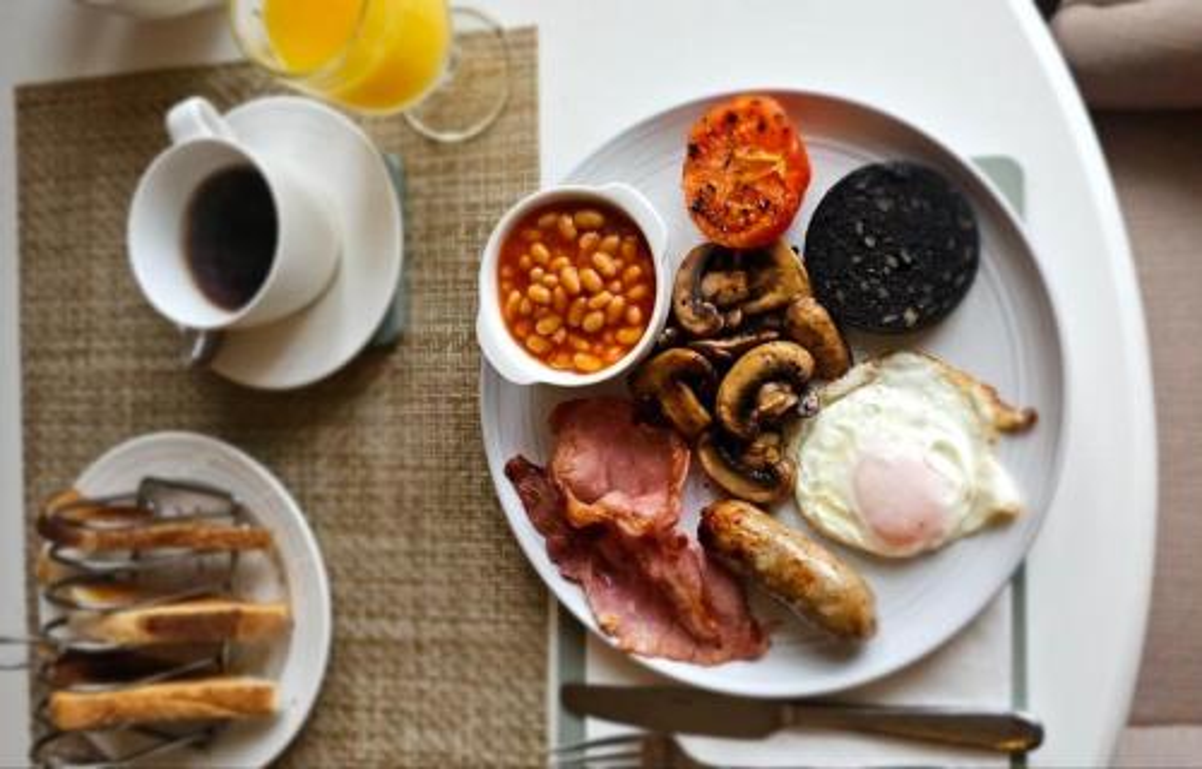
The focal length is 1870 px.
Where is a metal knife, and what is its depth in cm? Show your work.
Pixel: (801, 712)
Edges: (566, 702), (1042, 731)
Span in pixels = √((1042 − 566)² + (731 − 702)²) = 477 px
True span ≈ 21.6 cm
Depth = focal length × true span / span in pixels = 1870 × 21.6 / 477 = 84.7 cm
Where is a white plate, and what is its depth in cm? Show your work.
Pixel: (967, 342)
Edges: (813, 97), (871, 678)
Span in pixels = √((871 − 813)² + (678 − 97)²) = 584 px
True span ≈ 25.8 cm
Depth = focal length × true span / span in pixels = 1870 × 25.8 / 584 = 82.6 cm
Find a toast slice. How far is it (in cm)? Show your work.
Pixel: (140, 529)
Edges: (39, 520), (270, 541)
Span in pixels = √((270 − 39)² + (541 − 520)²) = 232 px
True span ≈ 11.1 cm
Depth = focal length × true span / span in pixels = 1870 × 11.1 / 232 = 89.5 cm
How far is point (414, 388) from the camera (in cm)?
89.8
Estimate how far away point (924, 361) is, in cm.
83.2
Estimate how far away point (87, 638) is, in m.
0.903
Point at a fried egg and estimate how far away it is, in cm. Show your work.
Pixel: (907, 457)
Edges: (799, 479), (1032, 424)
Span in pixels = √((1032 − 799)² + (479 − 424)²) = 239 px
True span ≈ 10.7 cm
Depth = focal length × true span / span in pixels = 1870 × 10.7 / 239 = 83.7 cm
